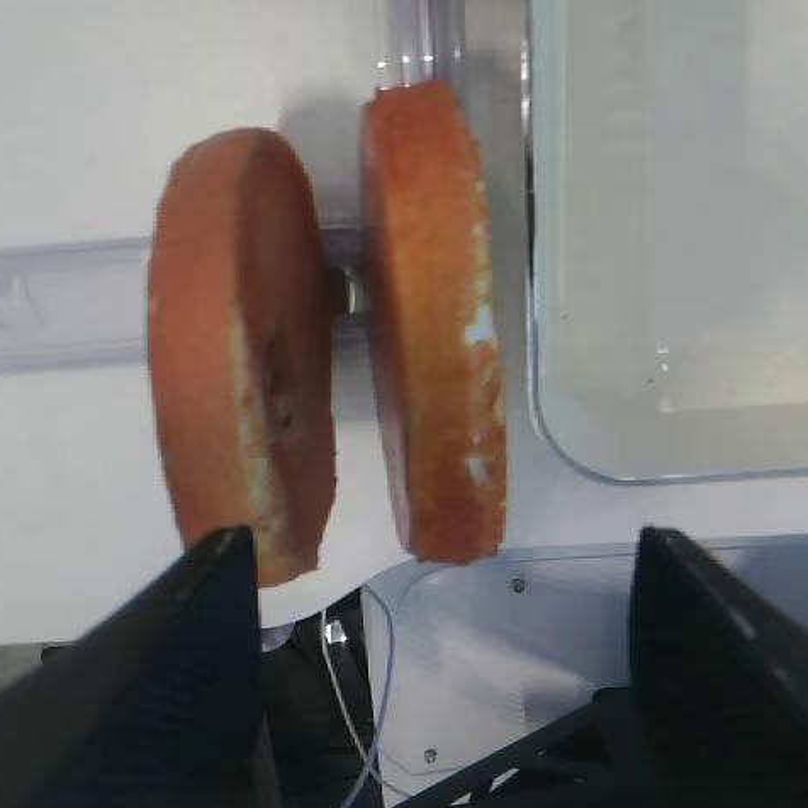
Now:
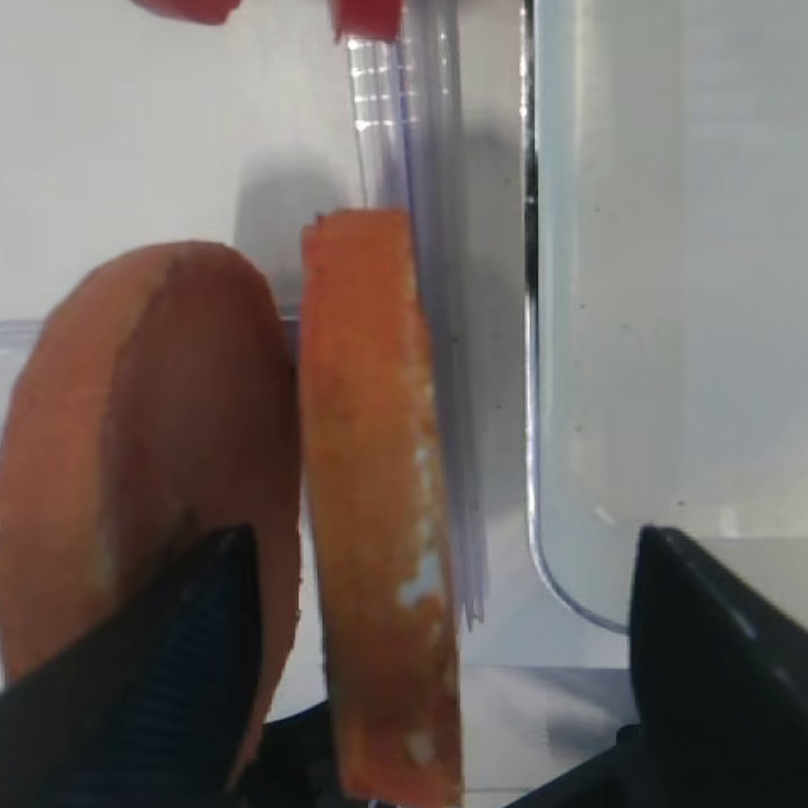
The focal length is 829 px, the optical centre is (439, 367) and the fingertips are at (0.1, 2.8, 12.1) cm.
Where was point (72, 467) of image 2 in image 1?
[212, 254]
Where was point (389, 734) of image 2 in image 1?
[452, 455]
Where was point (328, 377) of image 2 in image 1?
[406, 178]
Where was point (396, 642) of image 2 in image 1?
[462, 373]
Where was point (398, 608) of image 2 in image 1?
[464, 346]
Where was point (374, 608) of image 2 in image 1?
[447, 346]
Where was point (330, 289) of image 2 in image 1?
[399, 126]
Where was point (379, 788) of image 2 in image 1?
[440, 514]
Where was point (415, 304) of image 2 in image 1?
[465, 131]
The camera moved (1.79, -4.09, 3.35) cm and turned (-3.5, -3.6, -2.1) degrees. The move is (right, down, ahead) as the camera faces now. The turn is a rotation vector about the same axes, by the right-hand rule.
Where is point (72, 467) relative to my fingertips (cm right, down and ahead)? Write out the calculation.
In image 1: (212, 254)
Lens distortion: small
With the camera's turn undone = (212, 254) rotated by (3.5, 3.6, 2.1) degrees = (270, 197)
Disparity in y = 197 - 467 = -270 px
Pixels from centre = 197 - 367 = -170 px
Depth = (focal length * move down - pixels from centre * move ahead) / disparity = (829 * (-4.09) - (-170) * 3.35) / (-270) = (-3390.61 - (-569.5)) / (-270) = -2821.11 / (-270) = 10.4 cm
Right of the camera = (x - centre x) * depth / focal length = (72 - 439) * 10.4 / 829 = -4.6 cm
Down from the camera = (y - centre y) * depth / focal length = (467 - 367) * 10.4 / 829 = 1.3 cm
From the fingertips = (right, down, depth) - fingertips = (-4.6, 1.3, 10.4) - (0.1, 2.8, 12.1) = (-4.7, -1.5, -1.7) cm
Is that point where the fingertips would close? no
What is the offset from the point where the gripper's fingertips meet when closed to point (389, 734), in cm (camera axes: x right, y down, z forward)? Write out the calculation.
In image 1: (452, 455)
Lens distortion: small
With the camera's turn undone = (452, 455) rotated by (3.5, 3.6, 2.1) degrees = (502, 406)
Disparity in y = 406 - 734 = -328 px
Pixels from centre = 406 - 367 = 39 px
Depth = (focal length * move down - pixels from centre * move ahead) / disparity = (829 * (-4.09) - 39 * 3.35) / (-328) = (-3390.61 - 130.65) / (-328) = -3521.26 / (-328) = 10.7 cm
Right of the camera = (x - centre x) * depth / focal length = (389 - 439) * 10.7 / 829 = -0.6 cm
Down from the camera = (y - centre y) * depth / focal length = (734 - 367) * 10.7 / 829 = 4.7 cm
From the fingertips = (right, down, depth) - fingertips = (-0.6, 4.7, 10.7) - (0.1, 2.8, 12.1) = (-0.7, 1.9, -1.4) cm
Is that point where the fingertips would close? maybe
